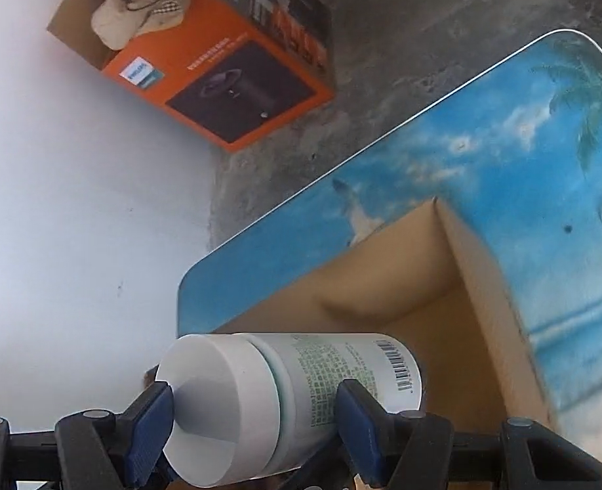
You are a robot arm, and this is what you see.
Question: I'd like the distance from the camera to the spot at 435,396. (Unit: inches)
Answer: ~14.2 inches.

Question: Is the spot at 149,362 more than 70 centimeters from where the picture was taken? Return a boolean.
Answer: True

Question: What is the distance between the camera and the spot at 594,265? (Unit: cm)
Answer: ~31.7 centimeters.

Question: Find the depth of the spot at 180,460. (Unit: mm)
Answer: ~129 millimeters.

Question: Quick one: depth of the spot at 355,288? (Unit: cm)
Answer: ~36.4 centimeters.

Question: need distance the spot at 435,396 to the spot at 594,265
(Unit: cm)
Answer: ~16.1 centimeters.

